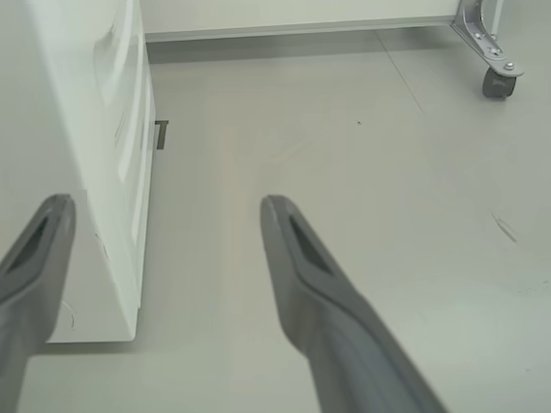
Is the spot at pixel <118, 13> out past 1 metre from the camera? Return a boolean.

false

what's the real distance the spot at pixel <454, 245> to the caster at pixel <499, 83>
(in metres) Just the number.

0.369

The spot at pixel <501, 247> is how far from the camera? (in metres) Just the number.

0.671

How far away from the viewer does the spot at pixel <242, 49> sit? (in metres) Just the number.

1.055

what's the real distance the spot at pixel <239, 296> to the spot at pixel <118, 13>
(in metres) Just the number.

0.368

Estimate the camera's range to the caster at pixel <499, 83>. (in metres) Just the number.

0.896

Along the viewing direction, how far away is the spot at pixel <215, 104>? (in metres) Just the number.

0.893

